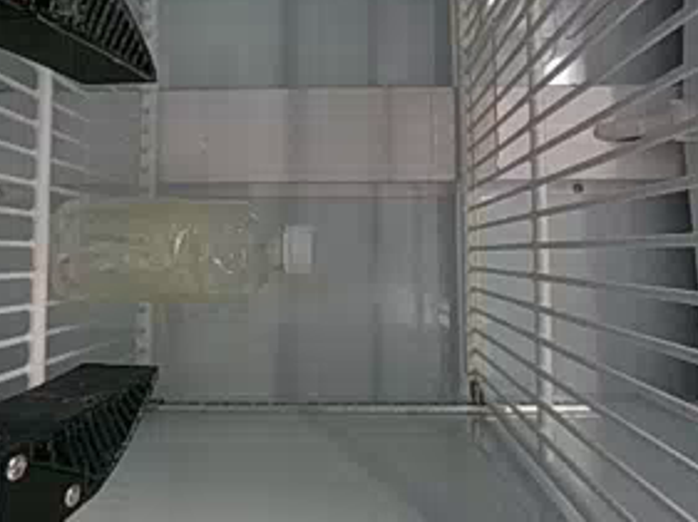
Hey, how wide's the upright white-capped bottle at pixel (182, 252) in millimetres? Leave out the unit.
59
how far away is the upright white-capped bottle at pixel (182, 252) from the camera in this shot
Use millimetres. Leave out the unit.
310
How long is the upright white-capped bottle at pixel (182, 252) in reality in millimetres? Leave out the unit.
147
